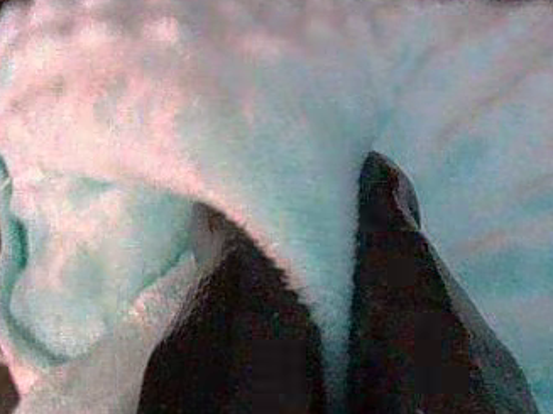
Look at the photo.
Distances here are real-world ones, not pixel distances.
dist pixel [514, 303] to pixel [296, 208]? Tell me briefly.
The straight-line distance between pixel [514, 303] and pixel [296, 208] is 4.4 centimeters.
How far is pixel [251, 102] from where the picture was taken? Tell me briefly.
The camera depth at pixel [251, 102] is 8.4 centimeters.
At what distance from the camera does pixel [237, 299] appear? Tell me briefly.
The camera sees pixel [237, 299] at a depth of 6.6 centimeters.
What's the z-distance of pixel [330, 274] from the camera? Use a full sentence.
From where the picture was taken, pixel [330, 274] is about 6.9 centimeters away.
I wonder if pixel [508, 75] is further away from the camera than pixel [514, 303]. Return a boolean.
true
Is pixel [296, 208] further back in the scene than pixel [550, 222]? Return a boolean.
false
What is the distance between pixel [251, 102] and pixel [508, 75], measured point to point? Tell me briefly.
The distance of pixel [251, 102] from pixel [508, 75] is about 6.7 centimeters.
